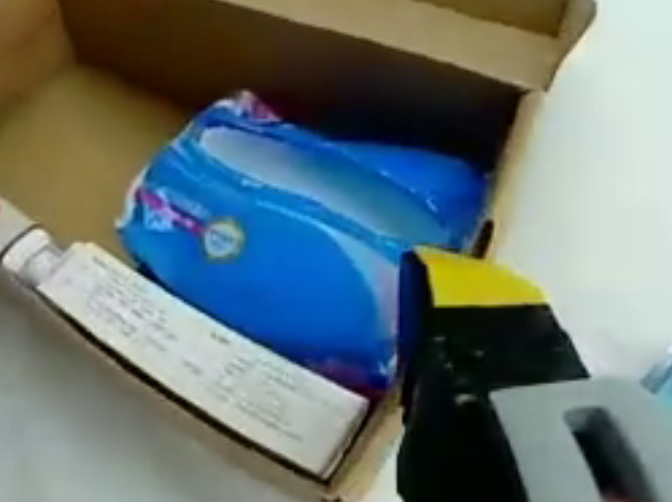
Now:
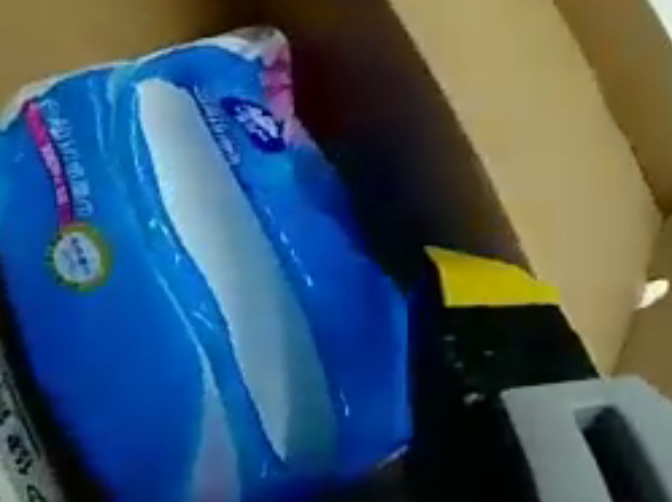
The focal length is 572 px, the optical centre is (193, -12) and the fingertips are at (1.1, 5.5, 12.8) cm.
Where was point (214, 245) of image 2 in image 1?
[297, 176]
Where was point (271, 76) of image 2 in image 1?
[256, 110]
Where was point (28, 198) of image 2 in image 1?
[168, 238]
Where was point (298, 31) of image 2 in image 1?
[252, 86]
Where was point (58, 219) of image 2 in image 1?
[195, 233]
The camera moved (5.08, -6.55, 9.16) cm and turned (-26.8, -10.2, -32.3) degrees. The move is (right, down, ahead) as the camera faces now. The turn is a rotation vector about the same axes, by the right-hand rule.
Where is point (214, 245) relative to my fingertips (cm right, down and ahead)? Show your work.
In image 1: (297, 176)
Lens distortion: significant, but it mostly cancels in the depth
With the camera's turn undone = (297, 176) rotated by (26.8, 10.2, 32.3) degrees = (351, -30)
Parallax in y = -30 - 245 = -275 px
Pixels from centre = -30 - (-12) = -18 px
Depth = (focal length * move down - pixels from centre * move ahead) / parallax = (572 * (-6.55) - (-18) * 9.16) / (-275) = (-3746.6 - (-164.88)) / (-275) = -3581.72 / (-275) = 13.0 cm
Right of the camera: about 0.5 cm
Down from the camera: about 6.3 cm
From the fingertips = (right, down, depth) - fingertips = (0.5, 6.3, 13.0) - (1.1, 5.5, 12.8) = (-0.6, 0.8, 0.2) cm
Between the fingers? yes
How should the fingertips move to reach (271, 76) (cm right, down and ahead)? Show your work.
In image 1: (256, 110)
Lens distortion: small
With the camera's turn undone = (256, 110) rotated by (26.8, 10.2, 32.3) degrees = (356, -104)
Parallax in y = -104 - 76 = -180 px
Pixels from centre = -104 - (-12) = -92 px
Depth = (focal length * move down - pixels from centre * move ahead) / parallax = (572 * (-6.55) - (-92) * 9.16) / (-180) = (-3746.6 - (-842.72)) / (-180) = -2903.88 / (-180) = 16.1 cm
Right of the camera = (x - centre x) * depth / focal length = (271 - 193) * 16.1 / 572 = 2.2 cm
Down from the camera = (y - centre y) * depth / focal length = (76 - (-12)) * 16.1 / 572 = 2.5 cm
From the fingertips = (right, down, depth) - fingertips = (2.2, 2.5, 16.1) - (1.1, 5.5, 12.8) = (1.1, -3.0, 3.3) cm
Between the fingers? no
